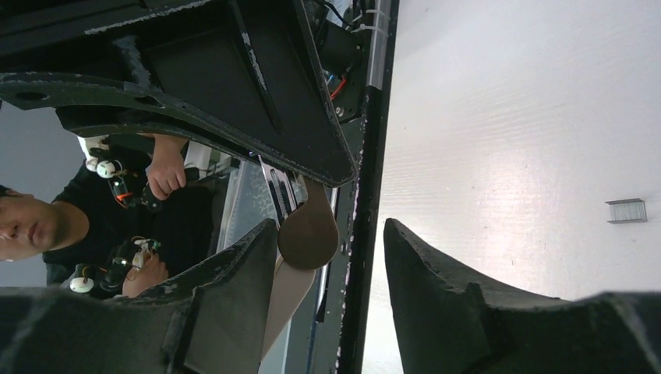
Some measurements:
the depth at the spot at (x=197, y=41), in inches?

The spot at (x=197, y=41) sits about 4.7 in away.

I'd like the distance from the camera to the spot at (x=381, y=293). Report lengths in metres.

About 0.357 m.

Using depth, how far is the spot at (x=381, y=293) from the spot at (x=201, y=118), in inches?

It's about 11.5 in.

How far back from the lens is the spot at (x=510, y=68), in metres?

It's about 0.285 m away.

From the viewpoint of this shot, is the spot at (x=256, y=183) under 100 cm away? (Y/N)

Y

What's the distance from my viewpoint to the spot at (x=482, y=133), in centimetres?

About 29.5 cm from the camera.

